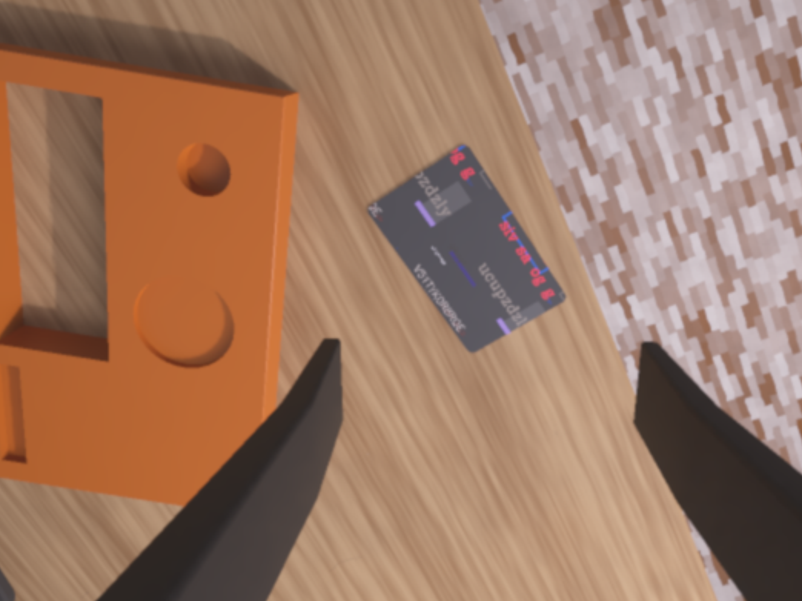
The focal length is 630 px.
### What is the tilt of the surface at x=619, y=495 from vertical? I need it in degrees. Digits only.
90

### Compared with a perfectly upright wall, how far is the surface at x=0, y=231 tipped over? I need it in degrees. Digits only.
0

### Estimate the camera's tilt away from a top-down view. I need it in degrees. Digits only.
24

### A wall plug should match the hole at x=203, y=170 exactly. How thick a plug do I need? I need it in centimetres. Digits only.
2.2

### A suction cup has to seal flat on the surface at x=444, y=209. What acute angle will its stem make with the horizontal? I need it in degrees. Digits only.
90

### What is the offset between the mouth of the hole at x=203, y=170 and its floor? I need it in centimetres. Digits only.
0.9

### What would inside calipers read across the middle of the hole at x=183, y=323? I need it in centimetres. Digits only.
4.5

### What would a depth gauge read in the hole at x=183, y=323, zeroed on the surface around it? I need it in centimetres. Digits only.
0.4

